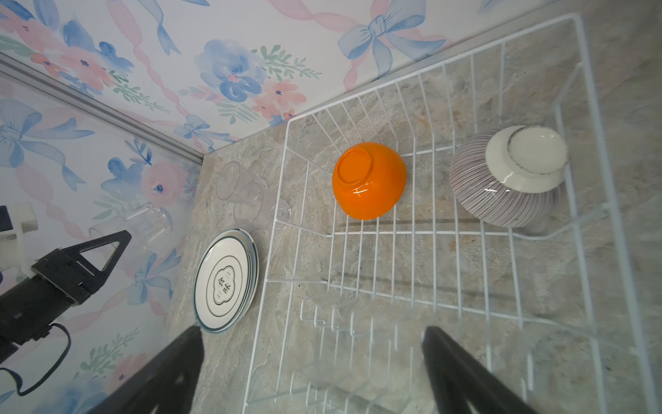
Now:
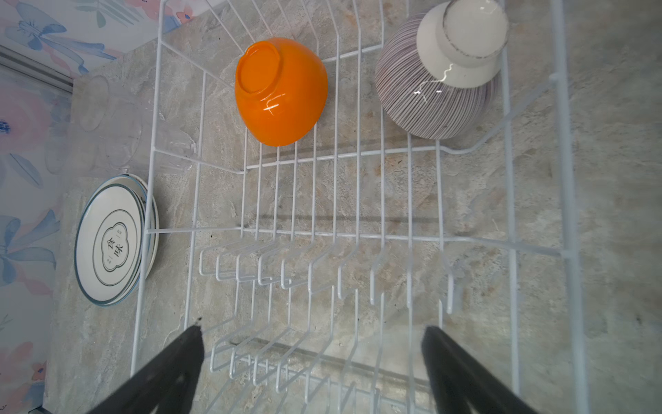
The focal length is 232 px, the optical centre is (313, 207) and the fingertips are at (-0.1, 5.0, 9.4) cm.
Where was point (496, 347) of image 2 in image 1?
out of view
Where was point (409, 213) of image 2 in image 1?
[485, 288]
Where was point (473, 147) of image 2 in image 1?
[548, 235]
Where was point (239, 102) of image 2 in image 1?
[335, 187]
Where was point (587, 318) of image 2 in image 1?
out of view
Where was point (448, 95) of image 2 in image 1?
[518, 196]
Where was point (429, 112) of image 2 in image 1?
[501, 207]
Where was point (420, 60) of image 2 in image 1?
[489, 171]
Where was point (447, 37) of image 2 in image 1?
[512, 159]
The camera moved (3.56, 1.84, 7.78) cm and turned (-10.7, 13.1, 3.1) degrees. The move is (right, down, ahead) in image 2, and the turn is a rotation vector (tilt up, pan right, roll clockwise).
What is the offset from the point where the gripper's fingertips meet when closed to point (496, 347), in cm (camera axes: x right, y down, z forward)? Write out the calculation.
Match in image 1: out of view, so can't triangulate
Depth by eye: about 20.8 cm
Right of the camera: about 16.6 cm
Down from the camera: about 11.8 cm
From the fingertips = (right, down, depth) - fingertips = (16.6, 11.8, 20.8) - (-0.1, 5.0, 9.4) = (16.7, 6.8, 11.4) cm
Between the fingers? no
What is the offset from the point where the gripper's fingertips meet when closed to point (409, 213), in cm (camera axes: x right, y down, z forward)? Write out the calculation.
Match in image 1: (485, 288)
Lens distortion: small, but non-square pixels can throw off triangulation
Depth by eye: about 22.8 cm
Right of the camera = (x - centre x) * depth / focal length = (409 - 313) * 22.8 / 232 = 9.4 cm
Down from the camera = (y - centre y) * depth / focal length = (213 - 207) * 22.8 / 232 = 0.6 cm
From the fingertips = (right, down, depth) - fingertips = (9.4, 0.6, 22.8) - (-0.1, 5.0, 9.4) = (9.5, -4.4, 13.4) cm
Between the fingers? no
